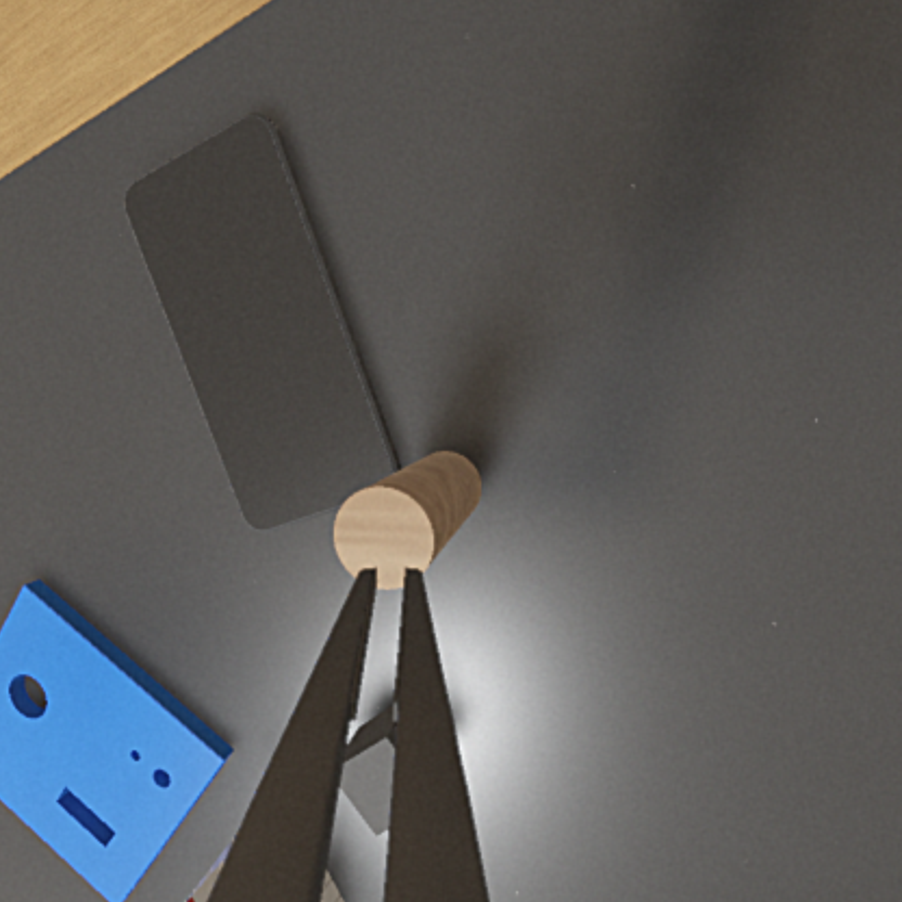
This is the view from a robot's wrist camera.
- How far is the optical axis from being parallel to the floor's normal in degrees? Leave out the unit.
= 15
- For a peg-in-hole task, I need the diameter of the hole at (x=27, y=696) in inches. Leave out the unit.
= 1.0
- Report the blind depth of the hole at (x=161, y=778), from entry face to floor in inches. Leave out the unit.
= 0.3
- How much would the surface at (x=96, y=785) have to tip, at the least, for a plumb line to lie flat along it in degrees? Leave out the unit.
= 90
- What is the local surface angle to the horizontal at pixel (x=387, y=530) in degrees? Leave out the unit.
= 0
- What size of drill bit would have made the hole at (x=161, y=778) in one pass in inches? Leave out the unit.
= 0.4
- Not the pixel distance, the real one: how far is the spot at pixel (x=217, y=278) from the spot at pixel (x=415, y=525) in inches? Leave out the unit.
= 5.8
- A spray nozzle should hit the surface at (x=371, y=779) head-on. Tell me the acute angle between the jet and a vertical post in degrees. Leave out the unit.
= 0
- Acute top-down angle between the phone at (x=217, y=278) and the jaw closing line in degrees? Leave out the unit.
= 70
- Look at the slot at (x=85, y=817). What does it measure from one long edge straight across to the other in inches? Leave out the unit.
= 0.5
